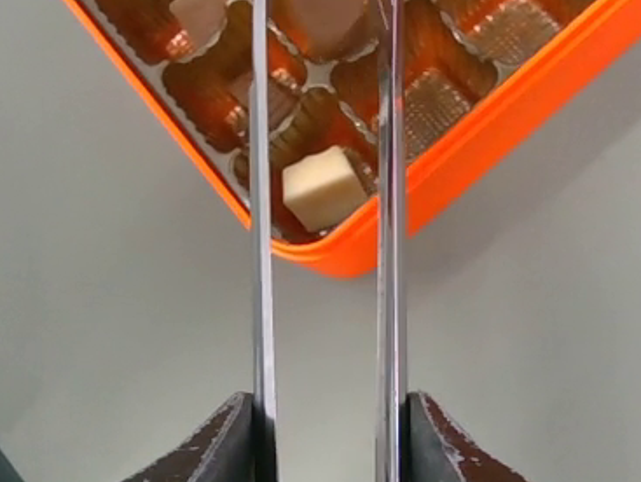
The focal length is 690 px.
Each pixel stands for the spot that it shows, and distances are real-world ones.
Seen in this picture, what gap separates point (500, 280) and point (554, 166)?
0.151 feet

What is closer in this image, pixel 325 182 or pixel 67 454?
pixel 325 182

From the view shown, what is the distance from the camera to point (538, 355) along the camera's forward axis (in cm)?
24.1

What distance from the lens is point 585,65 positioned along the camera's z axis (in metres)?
0.23

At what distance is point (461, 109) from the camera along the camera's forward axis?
0.835 ft

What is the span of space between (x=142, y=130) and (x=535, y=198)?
0.17m

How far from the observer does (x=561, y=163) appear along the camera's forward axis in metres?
0.25

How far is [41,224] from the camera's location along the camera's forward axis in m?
0.31

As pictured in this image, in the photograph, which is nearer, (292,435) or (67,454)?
(292,435)

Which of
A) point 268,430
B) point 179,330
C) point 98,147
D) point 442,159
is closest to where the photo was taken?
point 268,430

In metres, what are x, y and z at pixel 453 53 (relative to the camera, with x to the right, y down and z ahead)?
(0.045, -0.063, 0.237)

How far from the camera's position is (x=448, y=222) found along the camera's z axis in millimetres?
258

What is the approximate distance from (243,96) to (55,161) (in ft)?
0.32

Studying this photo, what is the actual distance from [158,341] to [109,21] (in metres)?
0.12

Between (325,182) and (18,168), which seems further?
(18,168)

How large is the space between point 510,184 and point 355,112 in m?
0.07

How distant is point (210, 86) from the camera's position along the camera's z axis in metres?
0.26

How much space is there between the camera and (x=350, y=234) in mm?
212

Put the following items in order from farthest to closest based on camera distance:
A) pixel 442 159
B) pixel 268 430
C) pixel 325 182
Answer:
pixel 325 182 → pixel 442 159 → pixel 268 430

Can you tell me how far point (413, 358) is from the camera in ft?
0.83

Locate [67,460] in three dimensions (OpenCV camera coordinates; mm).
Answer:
(-107, 93, 285)

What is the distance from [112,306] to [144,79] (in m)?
0.10

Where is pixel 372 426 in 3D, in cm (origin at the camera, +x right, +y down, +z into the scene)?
(2.0, 7.0, 25.3)
